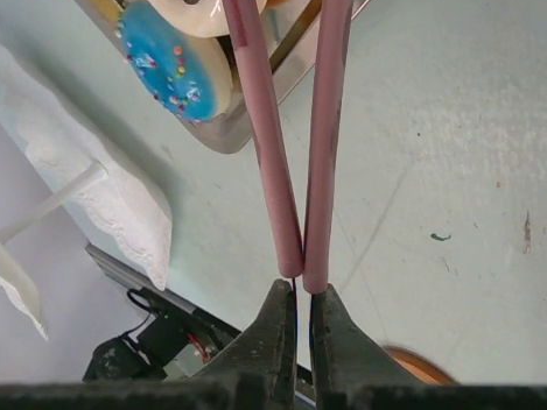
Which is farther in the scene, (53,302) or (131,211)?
(53,302)

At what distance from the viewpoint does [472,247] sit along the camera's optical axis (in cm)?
22.5

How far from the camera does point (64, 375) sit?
3.323ft

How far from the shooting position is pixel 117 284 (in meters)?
1.02

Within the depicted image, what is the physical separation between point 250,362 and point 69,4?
1.132 ft

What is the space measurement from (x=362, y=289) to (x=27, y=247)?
0.78m

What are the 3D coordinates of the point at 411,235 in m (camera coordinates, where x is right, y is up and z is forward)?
(0.071, -0.016, 0.253)

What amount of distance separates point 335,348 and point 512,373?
0.23 meters

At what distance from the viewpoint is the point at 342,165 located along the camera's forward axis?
0.843ft

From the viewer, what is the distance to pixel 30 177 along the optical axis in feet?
2.96

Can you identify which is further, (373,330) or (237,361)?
(373,330)

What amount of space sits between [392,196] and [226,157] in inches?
5.27

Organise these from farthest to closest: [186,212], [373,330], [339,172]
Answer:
1. [186,212]
2. [373,330]
3. [339,172]

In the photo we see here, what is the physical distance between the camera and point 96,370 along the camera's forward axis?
698mm

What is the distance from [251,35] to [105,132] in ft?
1.30

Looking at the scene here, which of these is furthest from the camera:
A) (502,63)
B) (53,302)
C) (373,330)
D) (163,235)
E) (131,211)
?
(53,302)

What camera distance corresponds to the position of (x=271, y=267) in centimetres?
40.7

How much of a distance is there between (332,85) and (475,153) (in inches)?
4.27

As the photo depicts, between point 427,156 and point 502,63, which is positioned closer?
point 502,63

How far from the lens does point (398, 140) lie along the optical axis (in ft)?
0.71

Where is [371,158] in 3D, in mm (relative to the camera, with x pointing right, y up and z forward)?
(47, 22, 238)

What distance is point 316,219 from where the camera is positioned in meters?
0.12

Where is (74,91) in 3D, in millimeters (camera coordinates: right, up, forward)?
(-177, 101, 464)
